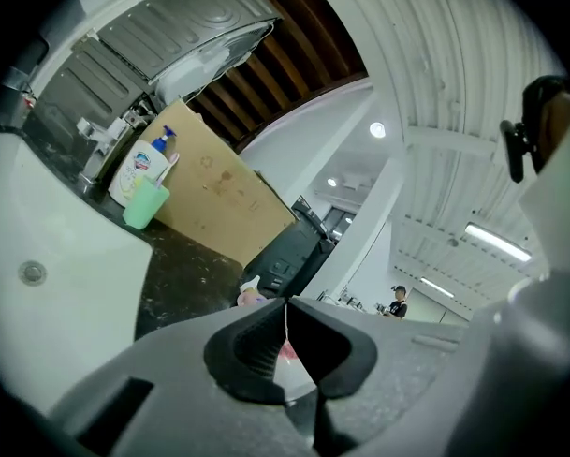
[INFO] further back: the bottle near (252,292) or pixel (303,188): pixel (303,188)
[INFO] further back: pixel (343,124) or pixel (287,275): pixel (287,275)
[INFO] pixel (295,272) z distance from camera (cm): 122.3
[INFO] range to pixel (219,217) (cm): 38.3
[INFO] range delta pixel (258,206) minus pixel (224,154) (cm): 10.7
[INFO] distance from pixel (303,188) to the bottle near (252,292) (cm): 68.3
